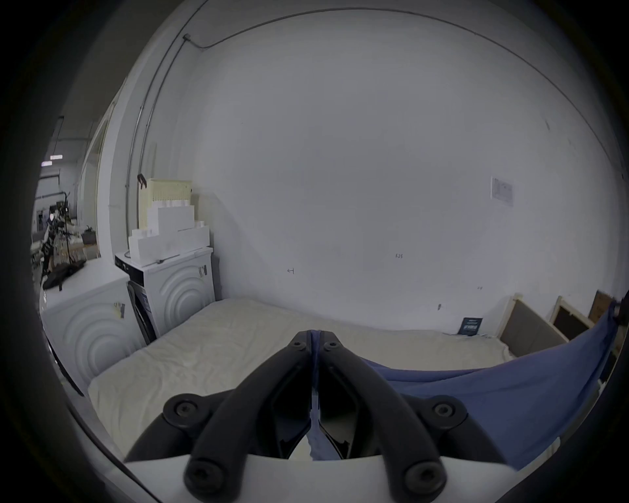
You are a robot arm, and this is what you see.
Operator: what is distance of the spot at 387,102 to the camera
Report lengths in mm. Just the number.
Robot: 827
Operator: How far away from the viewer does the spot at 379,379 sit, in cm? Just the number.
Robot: 6.1
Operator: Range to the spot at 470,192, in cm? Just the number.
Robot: 80.0
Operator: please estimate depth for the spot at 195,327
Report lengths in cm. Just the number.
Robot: 84.9
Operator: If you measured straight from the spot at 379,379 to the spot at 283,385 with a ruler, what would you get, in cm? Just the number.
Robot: 3.9
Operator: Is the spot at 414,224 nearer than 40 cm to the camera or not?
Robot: no
